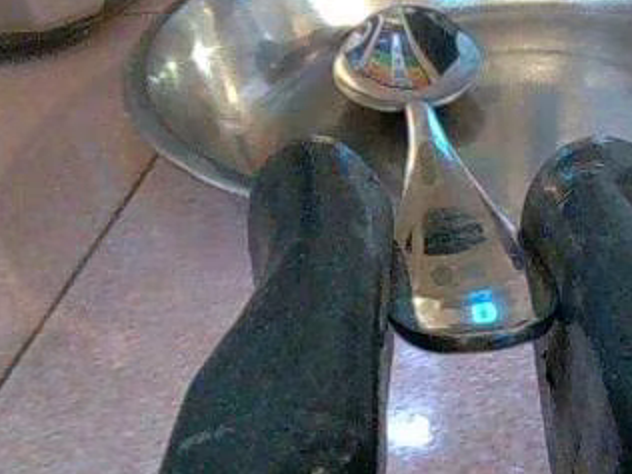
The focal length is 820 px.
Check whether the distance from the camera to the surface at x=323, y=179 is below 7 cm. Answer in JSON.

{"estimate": false}

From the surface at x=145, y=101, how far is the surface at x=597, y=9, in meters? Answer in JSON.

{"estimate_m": 0.143}

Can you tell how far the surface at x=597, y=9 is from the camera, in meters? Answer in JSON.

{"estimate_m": 0.236}

